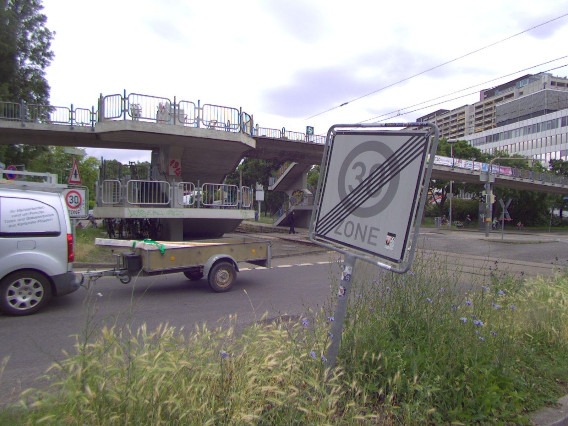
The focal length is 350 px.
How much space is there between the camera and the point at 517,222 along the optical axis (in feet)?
167

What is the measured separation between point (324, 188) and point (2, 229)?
4585mm

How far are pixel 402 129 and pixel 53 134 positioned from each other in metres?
21.9

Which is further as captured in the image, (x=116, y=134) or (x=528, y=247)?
(x=528, y=247)

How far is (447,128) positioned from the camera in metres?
2.14

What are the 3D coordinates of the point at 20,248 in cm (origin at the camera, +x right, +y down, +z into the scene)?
(-363, 47, 469)

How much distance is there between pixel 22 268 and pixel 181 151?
1090 cm

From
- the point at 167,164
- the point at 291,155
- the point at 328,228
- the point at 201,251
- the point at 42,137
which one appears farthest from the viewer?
the point at 291,155

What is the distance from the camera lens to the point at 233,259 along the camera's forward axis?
697 cm

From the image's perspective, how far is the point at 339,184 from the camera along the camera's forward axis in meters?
2.60

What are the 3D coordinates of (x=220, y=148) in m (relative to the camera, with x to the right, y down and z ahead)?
(-2.82, -2.73, 15.36)

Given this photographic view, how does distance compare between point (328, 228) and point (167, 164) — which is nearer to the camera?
point (328, 228)

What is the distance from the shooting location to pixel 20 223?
4721 millimetres

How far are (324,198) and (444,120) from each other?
3.15 ft

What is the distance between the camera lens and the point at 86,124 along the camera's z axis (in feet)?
61.2

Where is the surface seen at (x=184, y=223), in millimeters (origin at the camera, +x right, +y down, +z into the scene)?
(-4466, 428, 15441)

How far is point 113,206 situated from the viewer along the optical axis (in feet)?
38.4

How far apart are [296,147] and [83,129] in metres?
13.2

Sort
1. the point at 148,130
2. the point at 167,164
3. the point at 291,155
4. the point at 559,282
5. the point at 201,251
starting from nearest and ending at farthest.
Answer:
the point at 559,282, the point at 201,251, the point at 148,130, the point at 167,164, the point at 291,155

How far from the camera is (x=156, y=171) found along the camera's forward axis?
18.2 m

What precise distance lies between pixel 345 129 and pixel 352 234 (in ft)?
2.48

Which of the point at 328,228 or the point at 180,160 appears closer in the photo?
the point at 328,228

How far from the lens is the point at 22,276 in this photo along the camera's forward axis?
15.4 ft
